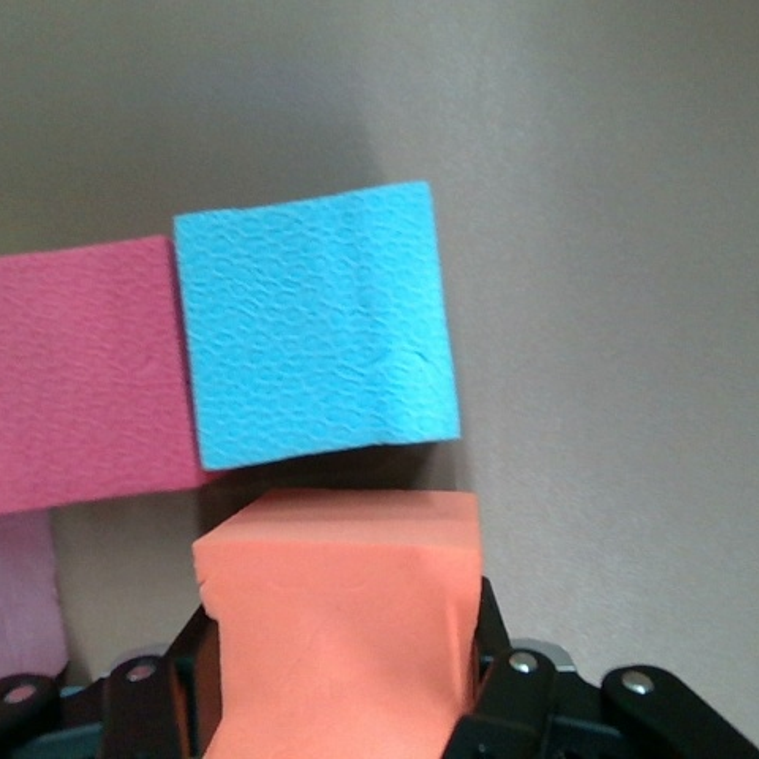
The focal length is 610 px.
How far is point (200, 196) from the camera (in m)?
0.203
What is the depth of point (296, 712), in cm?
12.7
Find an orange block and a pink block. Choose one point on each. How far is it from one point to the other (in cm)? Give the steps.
Orange block: pixel (342, 593), depth ≈ 12.5 cm
Pink block: pixel (57, 348), depth ≈ 14.4 cm
Offset in the image plane ≈ 8.6 cm
Depth offset = 14.4 - 12.5 = 1.9 cm
Distance = √(offset in the image plane² + depth offset²) = √(8.6² + 1.9²) = 8.8 cm
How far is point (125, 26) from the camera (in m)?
0.204
